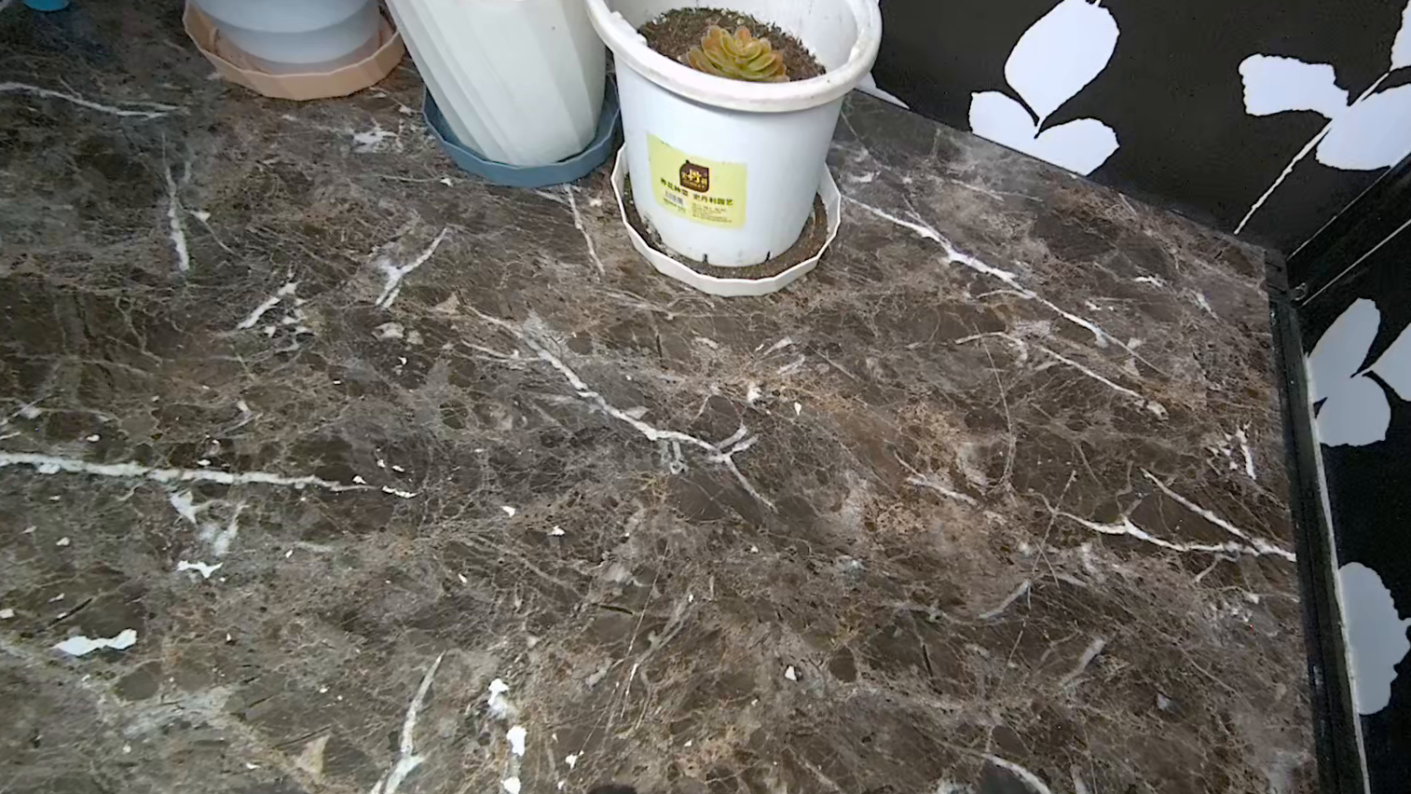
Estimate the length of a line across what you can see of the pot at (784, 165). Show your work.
True span ≈ 15.3 cm
Edges: (619, 106), (878, 45)
Span in the image = √((878 - 619)² + (106 - 45)²) = 266 px
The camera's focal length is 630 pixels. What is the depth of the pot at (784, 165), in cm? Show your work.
Distance = focal length × true span / span in the image = 630 × 15.3 / 266 = 36.2 cm
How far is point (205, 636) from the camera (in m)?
0.298
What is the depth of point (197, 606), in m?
0.303
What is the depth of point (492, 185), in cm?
44.8
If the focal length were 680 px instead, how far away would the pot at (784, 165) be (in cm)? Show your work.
Distance = focal length × true span / span in the image = 680 × 15.3 / 266 = 39.1 cm
